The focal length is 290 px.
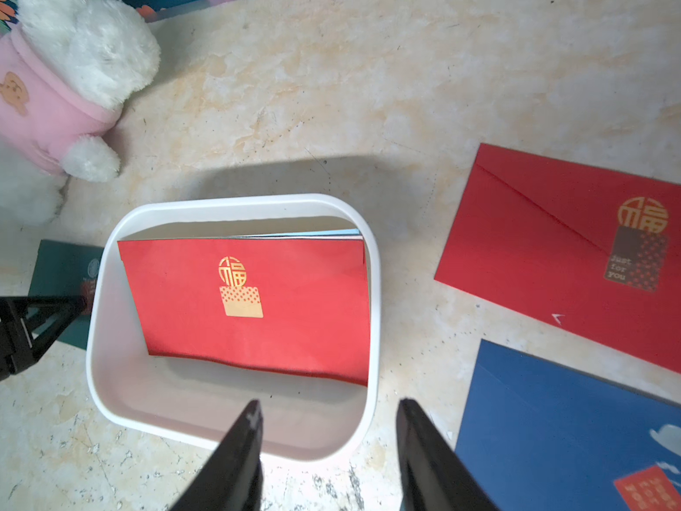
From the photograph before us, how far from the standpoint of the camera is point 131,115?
14.10 inches

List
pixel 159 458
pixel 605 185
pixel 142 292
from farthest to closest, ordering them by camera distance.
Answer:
pixel 159 458 → pixel 142 292 → pixel 605 185

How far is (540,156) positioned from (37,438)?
0.580 metres

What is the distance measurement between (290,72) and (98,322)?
11.35 inches

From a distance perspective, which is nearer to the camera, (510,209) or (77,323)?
(510,209)

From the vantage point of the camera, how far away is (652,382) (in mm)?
197

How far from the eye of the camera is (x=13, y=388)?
344mm

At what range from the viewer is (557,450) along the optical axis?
0.204m

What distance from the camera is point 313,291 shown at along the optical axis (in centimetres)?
21.4

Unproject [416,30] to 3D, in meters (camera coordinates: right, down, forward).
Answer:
(0.070, -0.195, 0.274)

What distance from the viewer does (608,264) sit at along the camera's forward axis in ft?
0.694

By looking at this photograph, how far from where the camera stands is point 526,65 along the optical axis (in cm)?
24.5

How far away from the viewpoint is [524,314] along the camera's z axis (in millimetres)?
220

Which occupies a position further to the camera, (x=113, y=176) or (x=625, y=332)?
(x=113, y=176)

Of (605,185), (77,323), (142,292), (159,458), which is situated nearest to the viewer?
(605,185)

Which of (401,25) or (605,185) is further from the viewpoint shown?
(401,25)

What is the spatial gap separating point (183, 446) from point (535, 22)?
1.530ft

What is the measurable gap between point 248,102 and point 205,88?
6.8 centimetres

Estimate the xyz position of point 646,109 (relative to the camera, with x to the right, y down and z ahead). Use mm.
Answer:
(216, -96, 220)

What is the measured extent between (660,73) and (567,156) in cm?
7.9

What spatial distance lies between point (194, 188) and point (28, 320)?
0.608 feet

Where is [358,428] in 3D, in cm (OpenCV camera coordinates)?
(1.0, 9.7, 17.9)

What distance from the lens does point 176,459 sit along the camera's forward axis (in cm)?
27.1
